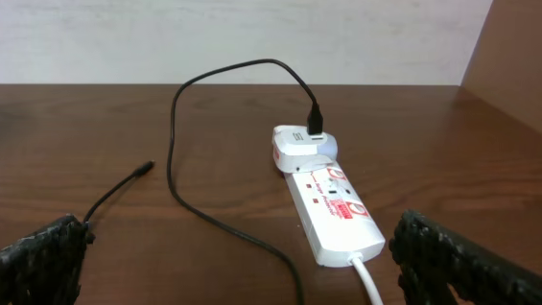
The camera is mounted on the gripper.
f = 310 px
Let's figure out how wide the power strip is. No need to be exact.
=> 0.06 meters
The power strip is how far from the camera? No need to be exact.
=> 0.27 meters
